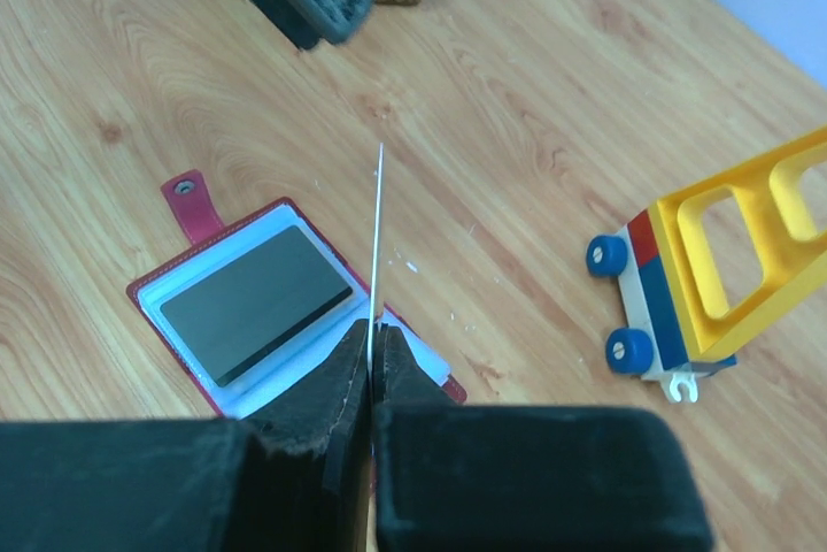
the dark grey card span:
84 mm
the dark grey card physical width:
53 mm
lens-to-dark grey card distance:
251 mm
